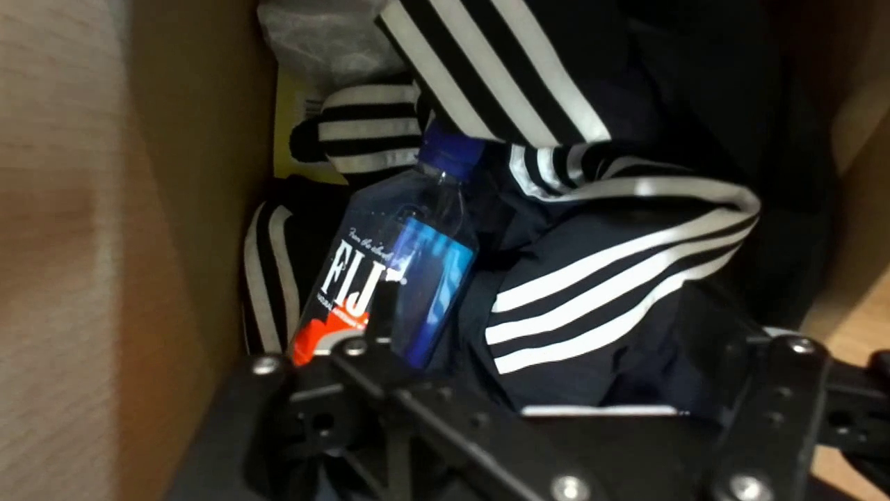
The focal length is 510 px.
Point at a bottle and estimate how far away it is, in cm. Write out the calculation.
Location: (406, 242)
Edges: (338, 230), (461, 283)
Apparent size = √((461 − 338)² + (283 − 230)²) = 134 px
Actual size ≈ 7.0 cm
Distance from the camera = focal length × actual size ÷ apparent size = 510 × 7.0 ÷ 134 = 26.6 cm
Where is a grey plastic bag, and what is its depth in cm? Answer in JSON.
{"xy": [329, 44], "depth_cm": 26.7}
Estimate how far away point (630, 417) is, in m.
0.098
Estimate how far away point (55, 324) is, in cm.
16.0
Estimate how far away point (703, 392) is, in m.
0.316
